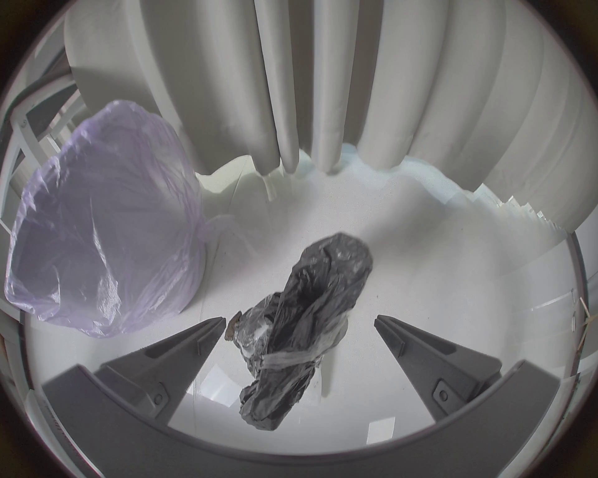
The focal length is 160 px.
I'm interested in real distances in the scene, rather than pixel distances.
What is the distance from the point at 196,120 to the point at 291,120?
0.170m

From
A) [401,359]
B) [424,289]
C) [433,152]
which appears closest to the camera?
[401,359]

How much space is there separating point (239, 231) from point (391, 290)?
0.897ft

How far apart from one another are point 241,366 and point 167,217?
200mm

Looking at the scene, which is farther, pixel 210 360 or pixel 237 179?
pixel 237 179

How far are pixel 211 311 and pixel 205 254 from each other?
94 mm

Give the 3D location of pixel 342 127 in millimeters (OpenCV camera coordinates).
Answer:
(67, -171, 209)

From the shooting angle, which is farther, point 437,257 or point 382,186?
point 382,186

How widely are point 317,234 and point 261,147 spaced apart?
174mm

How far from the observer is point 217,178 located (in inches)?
14.65

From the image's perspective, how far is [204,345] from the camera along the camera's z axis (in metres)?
0.065

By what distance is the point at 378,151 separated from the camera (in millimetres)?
263

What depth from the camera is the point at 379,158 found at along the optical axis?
0.273 meters

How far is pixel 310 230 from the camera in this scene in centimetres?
27.4

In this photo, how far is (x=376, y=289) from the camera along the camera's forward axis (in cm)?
21.7

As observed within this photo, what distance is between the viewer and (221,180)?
0.366 m

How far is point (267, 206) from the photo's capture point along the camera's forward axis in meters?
0.308

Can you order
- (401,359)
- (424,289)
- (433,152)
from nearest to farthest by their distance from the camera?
1. (401,359)
2. (424,289)
3. (433,152)

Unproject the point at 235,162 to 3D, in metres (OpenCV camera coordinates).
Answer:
(-0.170, -0.209, 0.393)

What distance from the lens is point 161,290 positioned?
123 millimetres

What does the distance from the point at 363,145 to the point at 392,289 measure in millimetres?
271

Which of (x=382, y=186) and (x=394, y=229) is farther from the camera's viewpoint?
(x=382, y=186)

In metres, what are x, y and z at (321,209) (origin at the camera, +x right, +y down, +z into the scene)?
(0.042, -0.057, 0.294)
